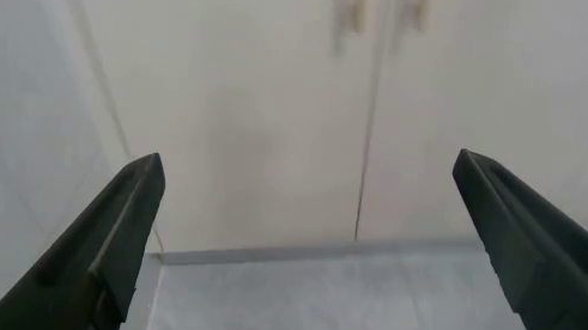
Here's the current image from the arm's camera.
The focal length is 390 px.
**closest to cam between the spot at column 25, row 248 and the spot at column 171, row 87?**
The nearer one is the spot at column 25, row 248.

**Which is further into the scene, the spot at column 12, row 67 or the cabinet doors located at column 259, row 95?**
Probably the cabinet doors located at column 259, row 95.

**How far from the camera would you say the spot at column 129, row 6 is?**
That's 52 cm.

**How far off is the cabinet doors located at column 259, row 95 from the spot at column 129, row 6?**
21 cm or so.

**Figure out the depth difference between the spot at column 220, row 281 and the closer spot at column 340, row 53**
The spot at column 220, row 281 sits 28 cm further back.

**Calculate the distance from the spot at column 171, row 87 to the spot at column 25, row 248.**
Just about 30 cm.

